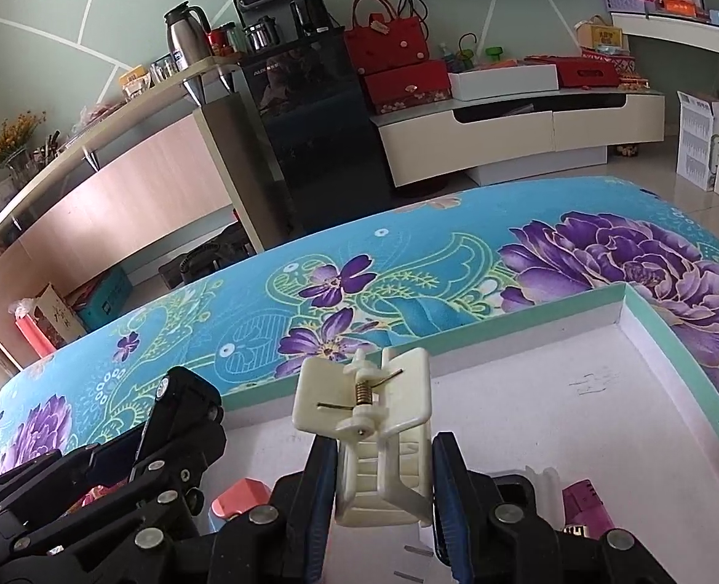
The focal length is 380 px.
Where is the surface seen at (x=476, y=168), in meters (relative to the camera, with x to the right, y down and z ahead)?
(0.428, -0.475, 1.313)

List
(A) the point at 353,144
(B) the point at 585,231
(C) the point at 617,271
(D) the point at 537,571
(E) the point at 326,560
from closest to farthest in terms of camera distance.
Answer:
(D) the point at 537,571, (E) the point at 326,560, (C) the point at 617,271, (B) the point at 585,231, (A) the point at 353,144

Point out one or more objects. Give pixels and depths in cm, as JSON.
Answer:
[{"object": "white clip", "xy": [376, 430], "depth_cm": 8.9}]

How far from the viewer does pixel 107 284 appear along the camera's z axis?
1.477 meters

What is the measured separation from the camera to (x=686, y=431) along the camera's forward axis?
0.127m

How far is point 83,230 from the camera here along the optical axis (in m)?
1.289

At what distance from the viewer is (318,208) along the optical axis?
1.256 metres

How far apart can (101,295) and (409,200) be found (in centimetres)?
137.8

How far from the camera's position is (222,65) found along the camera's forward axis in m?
0.820

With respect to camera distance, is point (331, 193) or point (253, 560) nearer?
point (253, 560)

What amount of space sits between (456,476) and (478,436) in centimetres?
9.7

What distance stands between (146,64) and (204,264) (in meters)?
0.931

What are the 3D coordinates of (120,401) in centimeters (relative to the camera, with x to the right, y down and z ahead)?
(-22.7, 9.3, 29.2)

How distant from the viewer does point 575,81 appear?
115.0 cm

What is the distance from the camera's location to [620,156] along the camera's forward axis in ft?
4.446

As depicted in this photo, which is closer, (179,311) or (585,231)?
(585,231)

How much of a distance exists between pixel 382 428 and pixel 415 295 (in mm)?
193

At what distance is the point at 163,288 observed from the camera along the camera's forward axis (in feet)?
4.940
